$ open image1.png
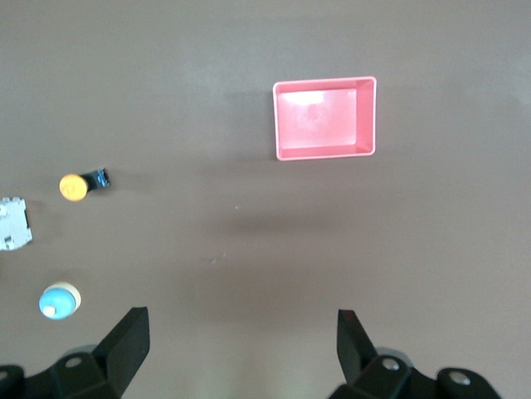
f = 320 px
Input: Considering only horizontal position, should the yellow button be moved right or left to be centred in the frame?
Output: Right.
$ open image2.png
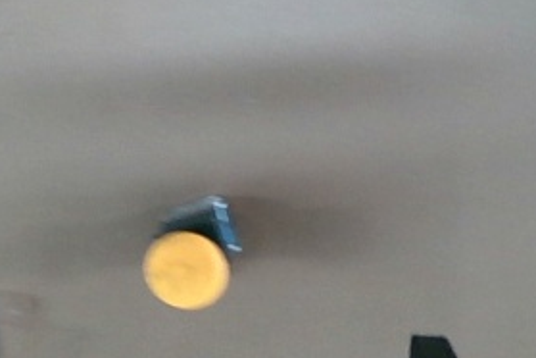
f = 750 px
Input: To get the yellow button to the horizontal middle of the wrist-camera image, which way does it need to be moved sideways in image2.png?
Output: Right.
